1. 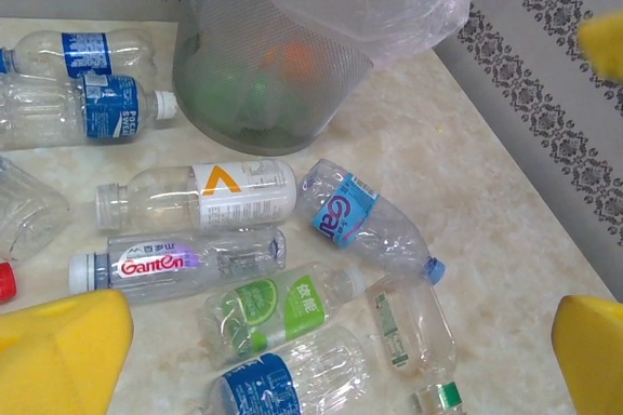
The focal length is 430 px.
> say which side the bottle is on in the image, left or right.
left
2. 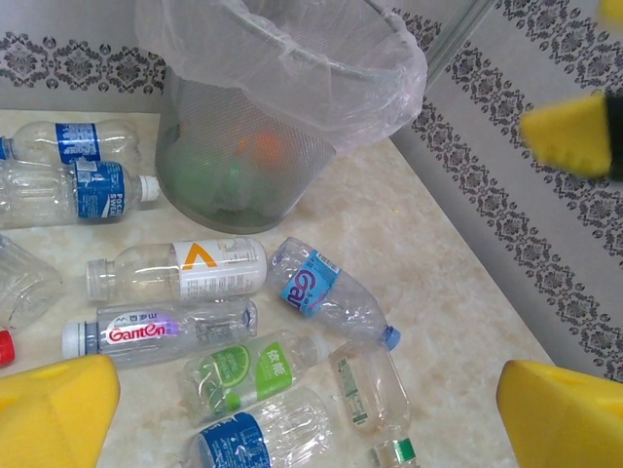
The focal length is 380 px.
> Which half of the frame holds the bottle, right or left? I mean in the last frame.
left
